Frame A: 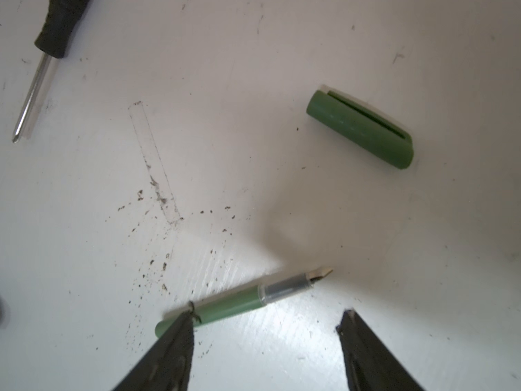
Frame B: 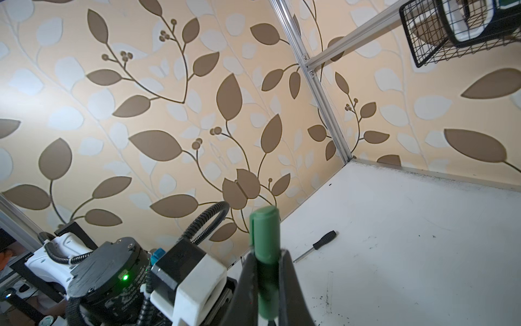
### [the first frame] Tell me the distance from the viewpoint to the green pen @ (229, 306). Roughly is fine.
I'd say 14 centimetres.

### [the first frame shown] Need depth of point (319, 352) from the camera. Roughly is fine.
13 centimetres, roughly.

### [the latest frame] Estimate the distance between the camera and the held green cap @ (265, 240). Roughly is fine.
The camera is 8 centimetres from the held green cap @ (265, 240).

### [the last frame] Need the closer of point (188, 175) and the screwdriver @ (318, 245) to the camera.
I'd say the screwdriver @ (318, 245).

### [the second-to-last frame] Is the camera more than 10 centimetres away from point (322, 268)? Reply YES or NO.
YES

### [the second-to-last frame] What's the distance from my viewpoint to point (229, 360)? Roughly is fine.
15 centimetres or so.

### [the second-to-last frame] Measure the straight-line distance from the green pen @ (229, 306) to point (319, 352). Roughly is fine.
That's roughly 6 centimetres.

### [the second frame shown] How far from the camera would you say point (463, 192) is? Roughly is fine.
43 centimetres from the camera.

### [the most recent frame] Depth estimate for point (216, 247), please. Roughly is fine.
72 centimetres, roughly.

